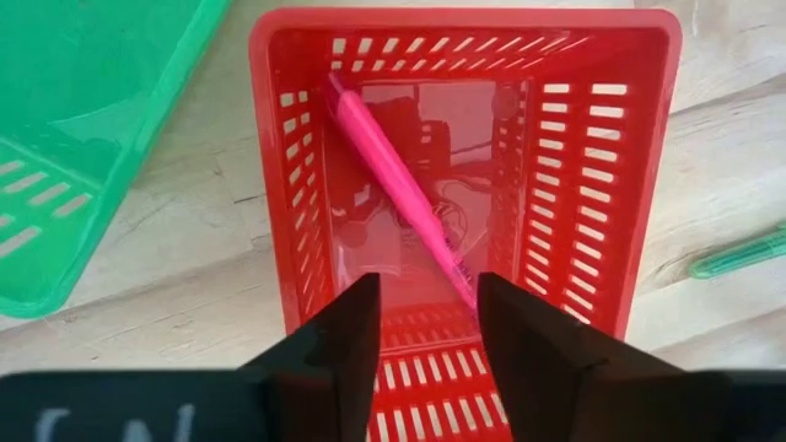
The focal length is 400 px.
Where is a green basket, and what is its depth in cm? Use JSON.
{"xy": [85, 135], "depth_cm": 13.7}
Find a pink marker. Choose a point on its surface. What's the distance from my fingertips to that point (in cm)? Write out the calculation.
Where the fingertips would meet: at (433, 293), depth ≈ 11.0 cm
Pink marker: at (393, 172), depth ≈ 14.5 cm
Forward = object depth - fingertip depth = 14.5 - 11.0 = 3.5 cm
Right of the fingertips ≈ -1.1 cm
Down from the fingertips ≈ -3.8 cm
Total distance = √(forward² + right² + down²) = √(3.5² + (-1.1)² + (-3.8)²) = 5.3 cm
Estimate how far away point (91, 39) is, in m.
0.128
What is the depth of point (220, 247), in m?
0.160
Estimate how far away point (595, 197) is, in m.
0.140
